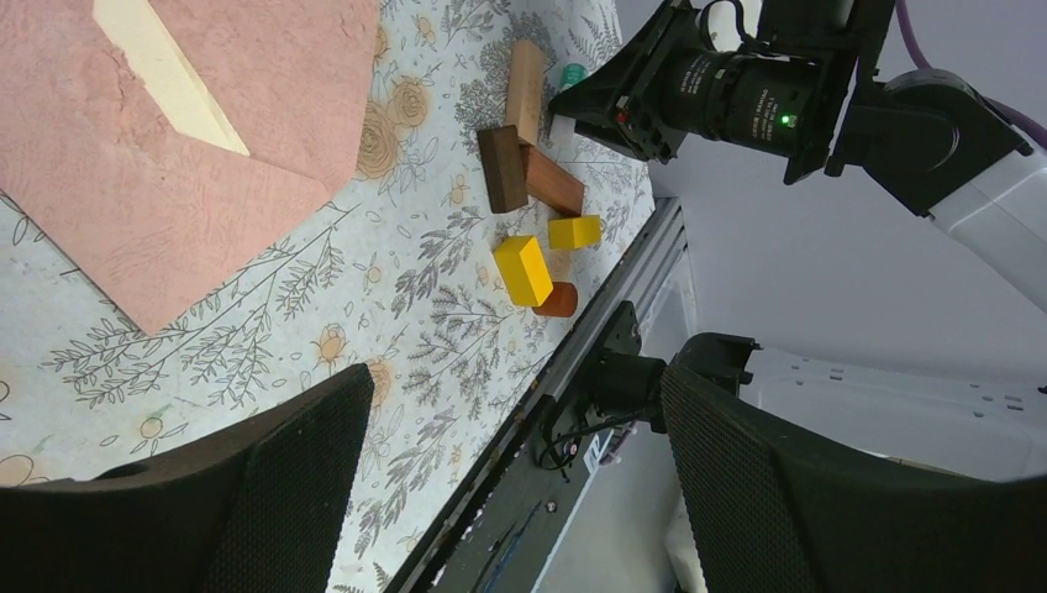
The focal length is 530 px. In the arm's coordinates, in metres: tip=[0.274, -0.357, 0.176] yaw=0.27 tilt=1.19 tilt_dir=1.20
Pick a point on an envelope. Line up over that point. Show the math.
Envelope: at (158, 206)
Where the gripper would land: (224, 335)
Gap right in the image: about -0.026 m
Gap up in the image: about 0.055 m
Image right, in the arm's axes = (cos(yaw), sin(yaw)) = (cos(0.27), sin(0.27)) = (0.964, 0.267)
Image up, in the arm's axes = (-sin(yaw), cos(yaw)) = (-0.267, 0.964)
Move = gap right * image right + gap up * image up = -0.026 * (0.964, 0.267) + 0.055 * (-0.267, 0.964) = (-0.040, 0.046) m
New position = tip + move = (0.274, -0.357) + (-0.040, 0.046) = (0.234, -0.311) m
Distance to move = sqrt((-0.040)^2 + 0.046^2) = 0.061 m
Lined up already (within 0.02 m)? 0.061 >= 0.02, so no
